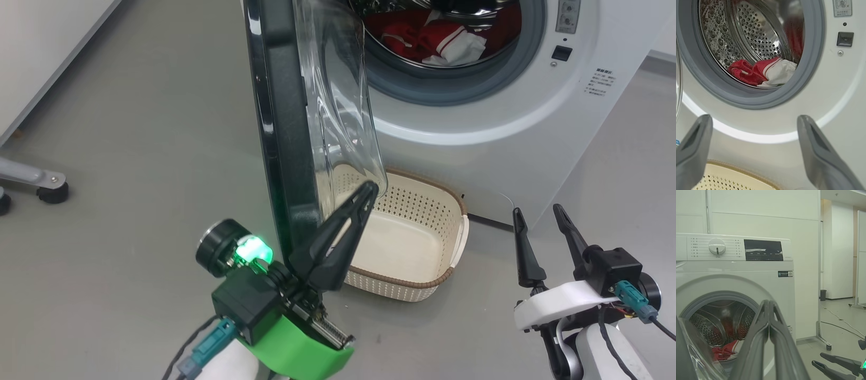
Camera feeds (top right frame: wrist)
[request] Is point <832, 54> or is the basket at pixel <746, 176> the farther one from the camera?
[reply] The basket at pixel <746, 176>.
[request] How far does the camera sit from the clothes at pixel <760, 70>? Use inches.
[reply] Approx. 20.0 in.
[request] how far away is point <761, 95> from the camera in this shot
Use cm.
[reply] Approx. 44.2 cm.
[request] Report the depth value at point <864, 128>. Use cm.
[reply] Approx. 35.8 cm.
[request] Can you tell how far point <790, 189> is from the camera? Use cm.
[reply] Approx. 49.8 cm.
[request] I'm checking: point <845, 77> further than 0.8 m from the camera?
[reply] No.
